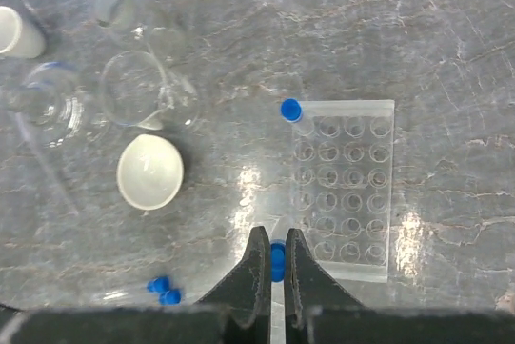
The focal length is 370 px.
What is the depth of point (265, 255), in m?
0.110
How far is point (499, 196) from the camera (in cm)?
28.2
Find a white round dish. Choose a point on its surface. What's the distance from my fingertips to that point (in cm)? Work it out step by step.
Where the fingertips would meet: at (280, 236), depth: about 14.9 cm
White round dish: at (150, 165), depth: about 33.3 cm
Forward = object depth - fingertip depth = 33.3 - 14.9 = 18.4 cm
Right of the fingertips: about -11.9 cm
Down from the fingertips: about -3.8 cm
Total distance = sqrt(forward^2 + right^2 + down^2) = sqrt(18.4^2 + (-11.9)^2 + (-3.8)^2) = 22.2 cm
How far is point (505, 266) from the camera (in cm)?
28.1
